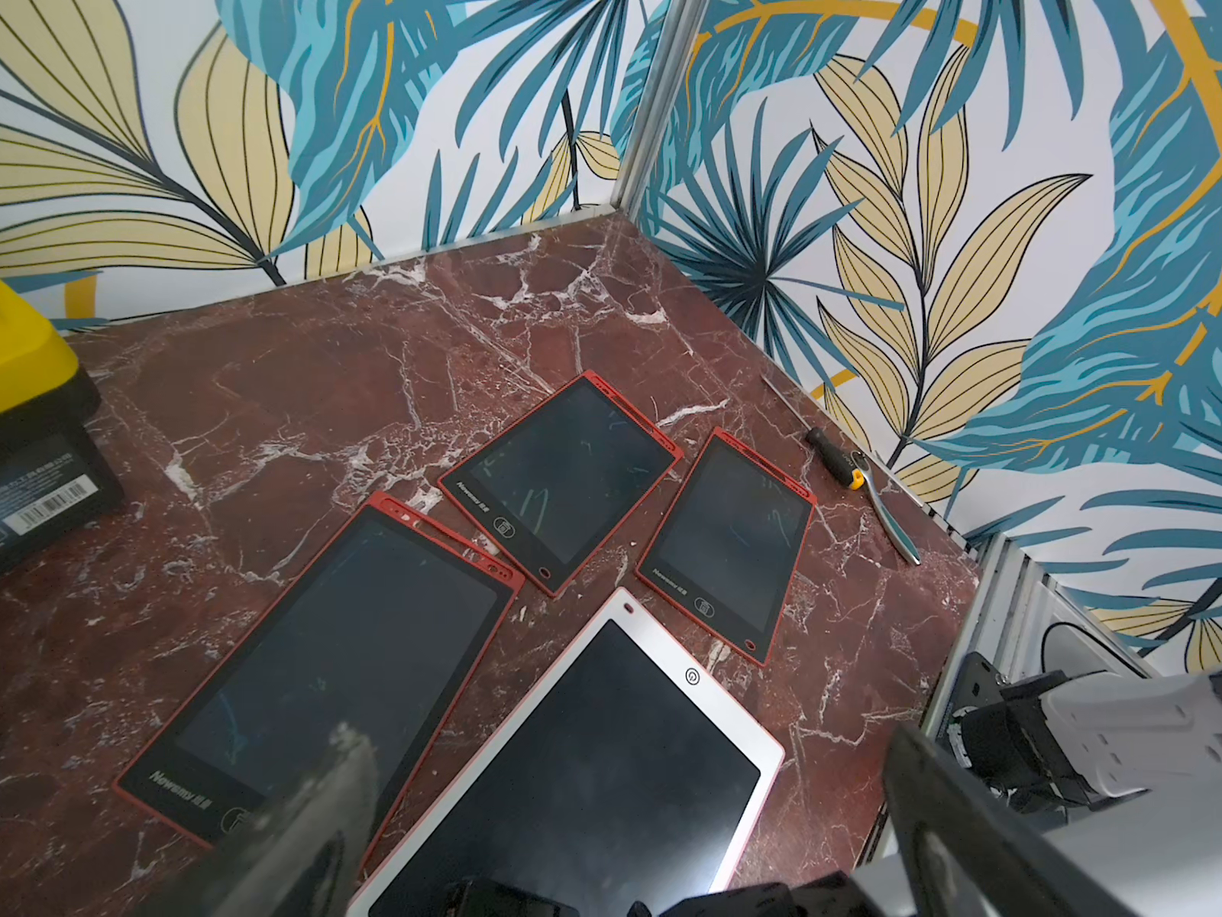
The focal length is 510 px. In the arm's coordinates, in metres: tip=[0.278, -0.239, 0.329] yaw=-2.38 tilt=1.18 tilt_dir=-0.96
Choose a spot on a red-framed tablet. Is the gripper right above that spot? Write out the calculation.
Red-framed tablet: pixel (565, 472)
Going straight down, the gripper lands at: (456, 854)
Error right in the image: about 0.046 m
Error up in the image: about 0.288 m
Image right, in the arm's axes = (cos(yaw), sin(yaw)) = (cos(-2.38), sin(-2.38)) = (-0.724, -0.690)
Image up, in the arm's axes = (-sin(yaw), cos(yaw)) = (0.690, -0.724)
Move = error right * image right + error up * image up = 0.046 * (-0.724, -0.690) + 0.288 * (0.690, -0.724) = (0.165, -0.240) m
Goal = tip + move = (0.278, -0.239) + (0.165, -0.240) = (0.443, -0.479) m
Length of the move = sqrt(0.165^2 + (-0.240)^2) = 0.291 m
Lined up (within 0.02 m)? 0.291 >= 0.02, so no
